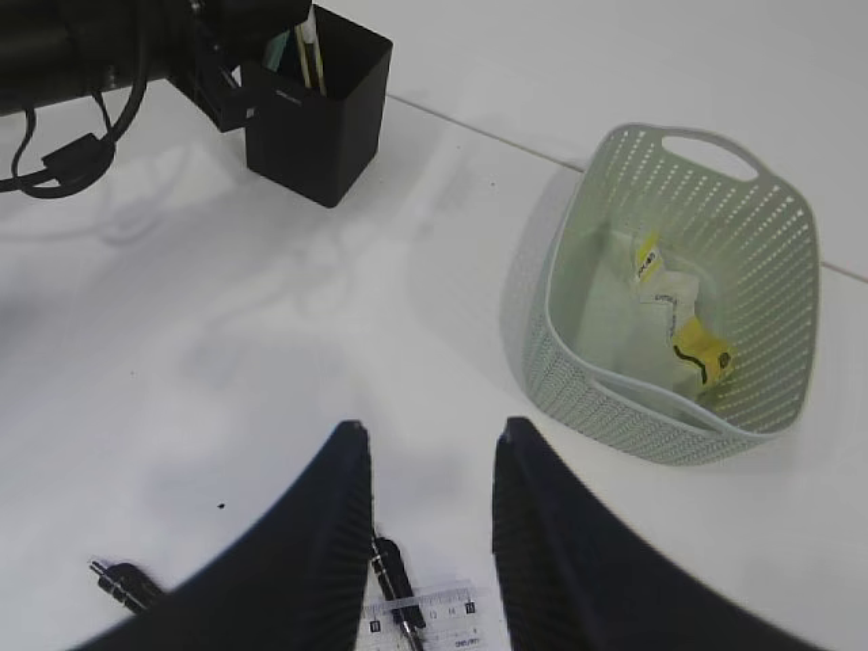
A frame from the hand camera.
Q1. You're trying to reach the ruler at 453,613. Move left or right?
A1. right

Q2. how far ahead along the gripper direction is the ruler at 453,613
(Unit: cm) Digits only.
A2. 15.0

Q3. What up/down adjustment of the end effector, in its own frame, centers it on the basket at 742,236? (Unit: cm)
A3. down by 8.5

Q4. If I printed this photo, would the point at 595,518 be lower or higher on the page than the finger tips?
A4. Lower.

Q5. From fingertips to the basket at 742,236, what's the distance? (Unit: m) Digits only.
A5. 0.428

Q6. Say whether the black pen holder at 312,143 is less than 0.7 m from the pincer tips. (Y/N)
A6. Y.

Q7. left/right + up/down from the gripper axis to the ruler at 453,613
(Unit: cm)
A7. right by 1.4, then down by 22.1

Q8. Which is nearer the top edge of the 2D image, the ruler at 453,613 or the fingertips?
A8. The fingertips.

